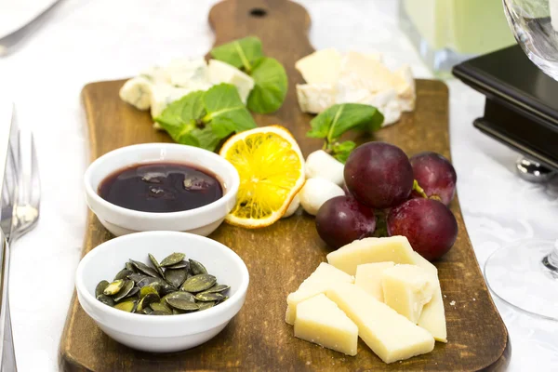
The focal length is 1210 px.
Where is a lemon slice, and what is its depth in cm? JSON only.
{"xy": [264, 174], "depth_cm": 61.2}
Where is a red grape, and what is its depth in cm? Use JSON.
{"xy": [378, 175], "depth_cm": 56.8}
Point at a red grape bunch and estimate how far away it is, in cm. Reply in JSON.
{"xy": [394, 196], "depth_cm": 57.3}
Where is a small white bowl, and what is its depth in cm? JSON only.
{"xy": [161, 325], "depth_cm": 48.9}
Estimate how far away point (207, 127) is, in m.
0.649
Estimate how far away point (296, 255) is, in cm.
58.0
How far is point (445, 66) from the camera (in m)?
0.793
